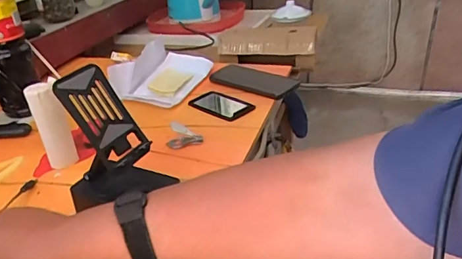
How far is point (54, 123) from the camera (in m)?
0.595
